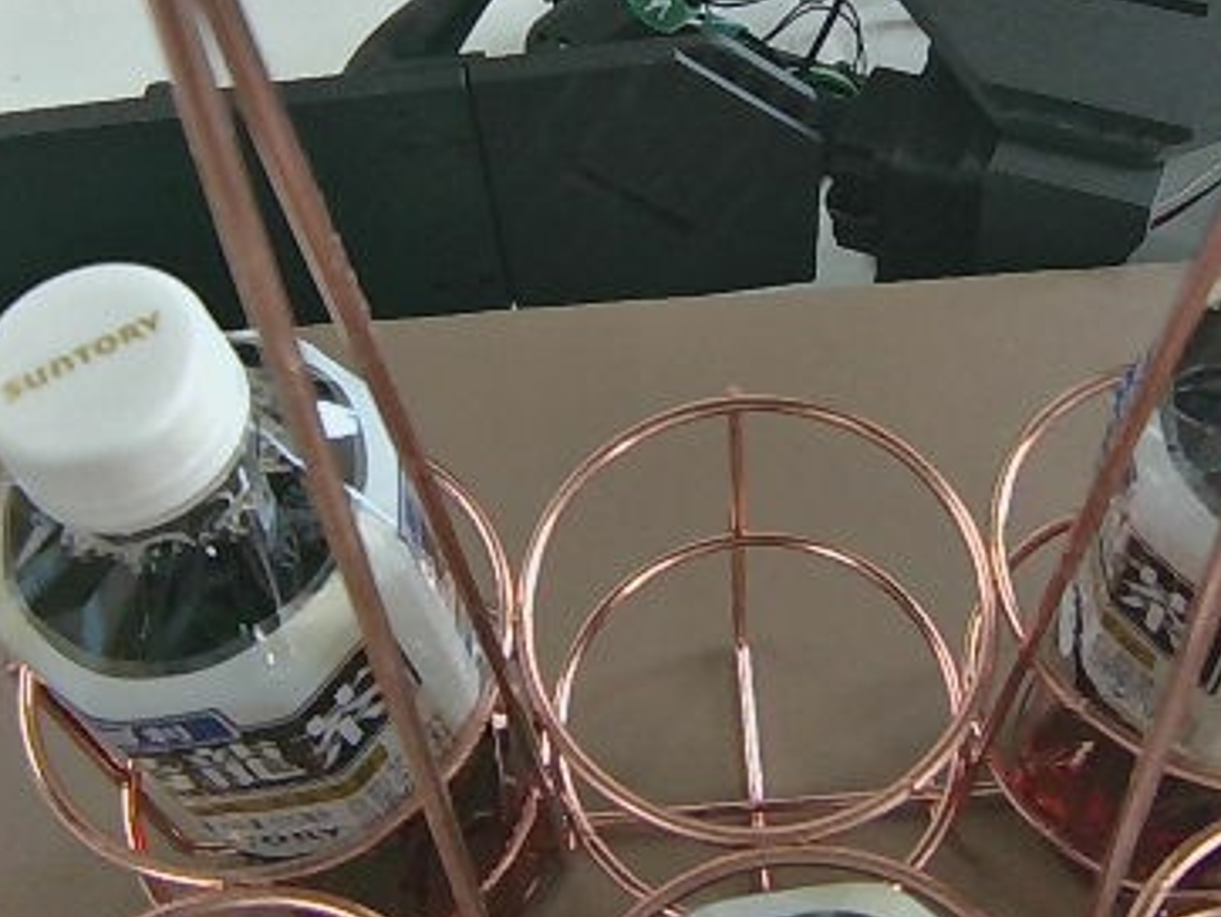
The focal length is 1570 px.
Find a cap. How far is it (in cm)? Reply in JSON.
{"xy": [109, 389], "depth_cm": 19.0}
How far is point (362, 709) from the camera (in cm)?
22.1
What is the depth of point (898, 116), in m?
0.517
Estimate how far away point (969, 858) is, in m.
0.360
